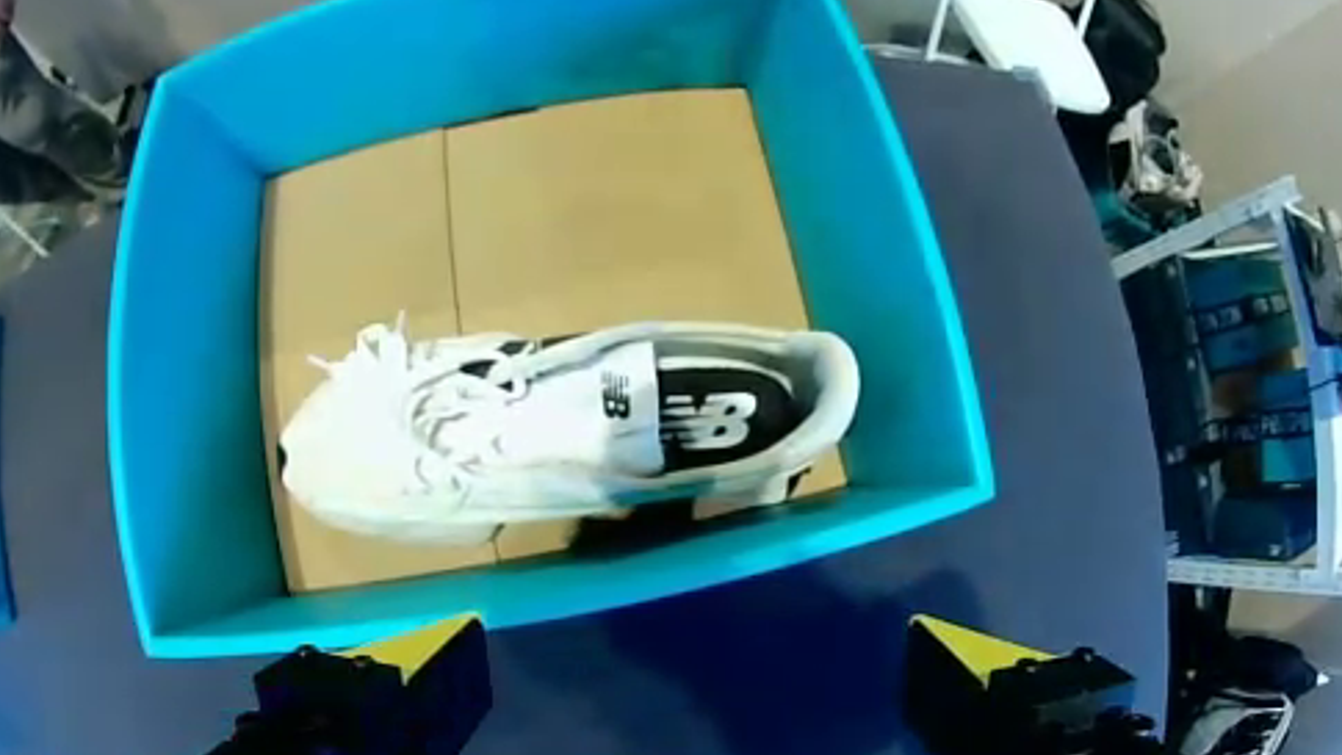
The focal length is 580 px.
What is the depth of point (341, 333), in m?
0.308
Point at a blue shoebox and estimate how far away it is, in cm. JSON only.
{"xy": [477, 40], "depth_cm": 26.2}
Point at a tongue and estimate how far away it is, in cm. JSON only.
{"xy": [587, 413], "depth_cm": 22.7}
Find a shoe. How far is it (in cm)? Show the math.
Pixel: (441, 441)
Opposite edges: (568, 338), (568, 518)
Size in pixels = 518 - 338 = 180 px
Real size ~ 7.7 cm
Distance = focal length * real size / size in pixels = 580 * 7.7 / 180 = 24.8 cm
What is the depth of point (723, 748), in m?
0.318
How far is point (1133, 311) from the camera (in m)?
1.124
